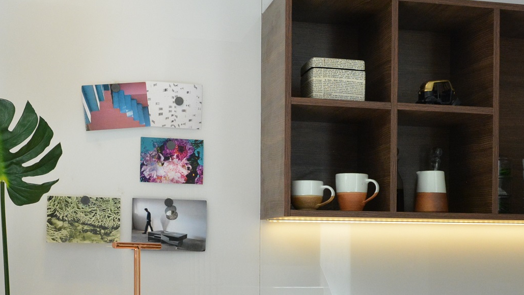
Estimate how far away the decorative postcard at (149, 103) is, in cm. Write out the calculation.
Edges: (83, 106), (202, 105)
Real size ≈ 33.5 cm
Size in pixels = √((202 - 83)² + (106 - 105)²) = 119 px
Focal length ≈ 860 px
Depth = focal length · real size / size in pixels = 860 · 33.5 / 119 = 242.1 cm
